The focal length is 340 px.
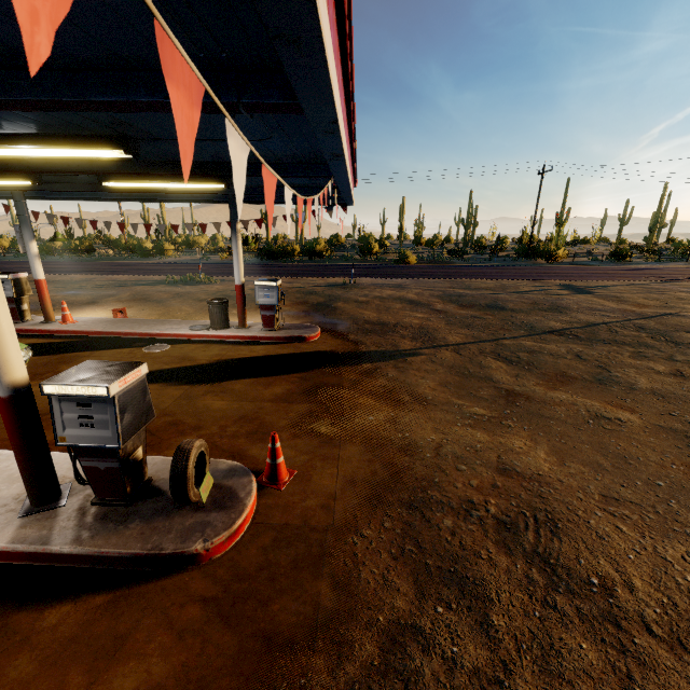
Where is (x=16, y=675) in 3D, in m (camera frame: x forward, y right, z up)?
(2.56, -2.44, -2.46)

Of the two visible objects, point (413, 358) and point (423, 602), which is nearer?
point (423, 602)

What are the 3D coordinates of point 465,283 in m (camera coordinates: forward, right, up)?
(19.55, 6.81, 3.51)

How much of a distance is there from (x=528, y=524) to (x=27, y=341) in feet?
42.2

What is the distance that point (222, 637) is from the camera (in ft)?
9.29

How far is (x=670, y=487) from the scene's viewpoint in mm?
4602

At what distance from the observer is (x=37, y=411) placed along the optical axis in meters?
3.64

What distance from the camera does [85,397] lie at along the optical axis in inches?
135

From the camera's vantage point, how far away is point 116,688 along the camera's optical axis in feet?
8.22

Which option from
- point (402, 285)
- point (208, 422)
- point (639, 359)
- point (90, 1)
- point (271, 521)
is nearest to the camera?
point (90, 1)

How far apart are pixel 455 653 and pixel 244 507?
2.41 m

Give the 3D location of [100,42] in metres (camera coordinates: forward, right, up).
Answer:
(2.22, -1.57, 1.94)

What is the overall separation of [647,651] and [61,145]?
8.22 m

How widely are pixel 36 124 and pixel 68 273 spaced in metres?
22.7

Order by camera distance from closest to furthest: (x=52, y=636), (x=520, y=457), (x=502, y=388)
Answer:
(x=52, y=636) < (x=520, y=457) < (x=502, y=388)

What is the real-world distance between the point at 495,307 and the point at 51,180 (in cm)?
1525

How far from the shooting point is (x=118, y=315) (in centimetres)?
1256

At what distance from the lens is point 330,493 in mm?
4410

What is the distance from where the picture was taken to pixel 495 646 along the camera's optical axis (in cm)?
280

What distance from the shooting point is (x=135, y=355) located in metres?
8.98

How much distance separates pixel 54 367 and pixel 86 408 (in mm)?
6322

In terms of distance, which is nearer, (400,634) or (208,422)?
(400,634)

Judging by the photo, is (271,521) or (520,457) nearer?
(271,521)
